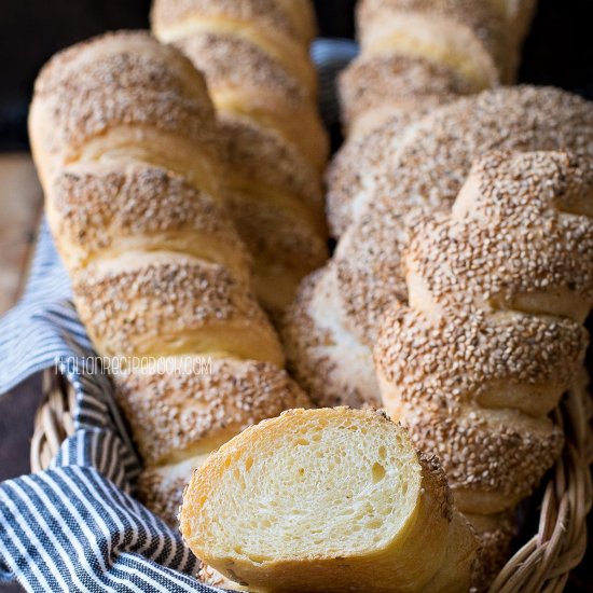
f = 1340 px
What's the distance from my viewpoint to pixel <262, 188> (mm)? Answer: 631 mm
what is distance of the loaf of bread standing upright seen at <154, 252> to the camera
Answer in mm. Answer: 555 mm
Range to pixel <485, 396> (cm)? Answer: 49.7 cm
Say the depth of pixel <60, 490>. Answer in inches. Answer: 19.0 in
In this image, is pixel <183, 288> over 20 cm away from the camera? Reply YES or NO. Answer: YES
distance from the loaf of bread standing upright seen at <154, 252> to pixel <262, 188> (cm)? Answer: 9.3 cm
